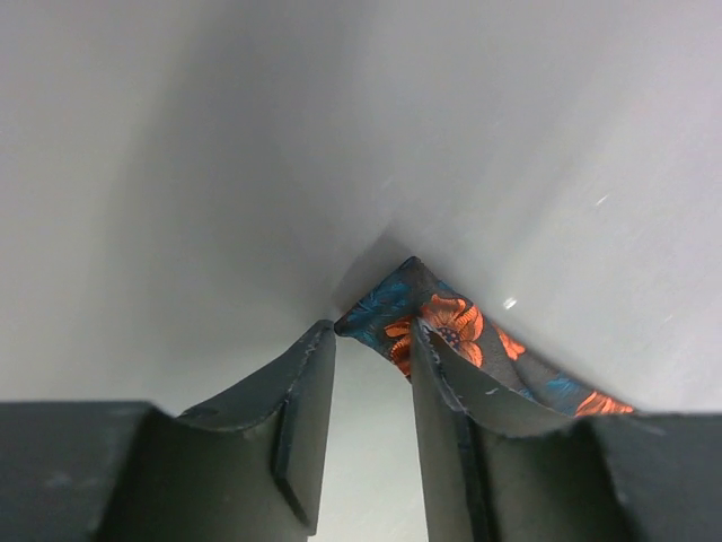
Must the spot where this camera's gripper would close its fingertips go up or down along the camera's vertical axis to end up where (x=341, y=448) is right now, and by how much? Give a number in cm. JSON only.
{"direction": "down", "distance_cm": 4.9}

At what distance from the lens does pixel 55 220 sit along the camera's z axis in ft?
0.387

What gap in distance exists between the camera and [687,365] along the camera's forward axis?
0.202 meters

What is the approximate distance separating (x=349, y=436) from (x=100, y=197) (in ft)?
0.383

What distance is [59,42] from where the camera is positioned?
4.12 inches

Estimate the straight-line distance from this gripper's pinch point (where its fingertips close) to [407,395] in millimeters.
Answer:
37

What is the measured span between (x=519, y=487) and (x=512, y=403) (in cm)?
3.7

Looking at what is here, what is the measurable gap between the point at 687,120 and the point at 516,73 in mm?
72

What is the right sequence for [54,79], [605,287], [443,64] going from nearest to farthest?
[54,79] < [443,64] < [605,287]

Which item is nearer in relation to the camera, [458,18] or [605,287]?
[458,18]

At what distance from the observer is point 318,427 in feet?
0.339

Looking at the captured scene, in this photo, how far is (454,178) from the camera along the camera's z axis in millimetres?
141

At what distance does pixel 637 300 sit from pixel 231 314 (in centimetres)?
16.0

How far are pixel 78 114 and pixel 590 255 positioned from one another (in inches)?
6.72

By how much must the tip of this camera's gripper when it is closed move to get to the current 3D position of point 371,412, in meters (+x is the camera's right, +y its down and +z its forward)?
(0.001, 0.034, 0.017)

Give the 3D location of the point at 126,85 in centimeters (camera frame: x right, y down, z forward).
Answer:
(-6.1, -4.7, 11.1)

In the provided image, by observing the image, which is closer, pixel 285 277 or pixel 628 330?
pixel 285 277

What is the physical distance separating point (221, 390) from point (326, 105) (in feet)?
0.319

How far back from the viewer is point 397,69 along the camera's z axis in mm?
126

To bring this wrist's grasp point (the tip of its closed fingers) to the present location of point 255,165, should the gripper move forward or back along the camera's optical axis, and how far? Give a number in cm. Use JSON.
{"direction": "back", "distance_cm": 2.4}

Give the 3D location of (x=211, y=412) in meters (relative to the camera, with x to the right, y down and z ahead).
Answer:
(-0.026, 0.024, 0.073)

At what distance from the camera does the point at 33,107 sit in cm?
10.8

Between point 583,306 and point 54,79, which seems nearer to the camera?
point 54,79

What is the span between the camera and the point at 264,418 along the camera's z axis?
2.69 inches

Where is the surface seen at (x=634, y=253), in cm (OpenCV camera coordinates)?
(10.5, -0.7, 17.1)

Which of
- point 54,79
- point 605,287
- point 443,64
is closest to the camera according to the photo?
point 54,79

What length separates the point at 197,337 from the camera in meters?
0.139
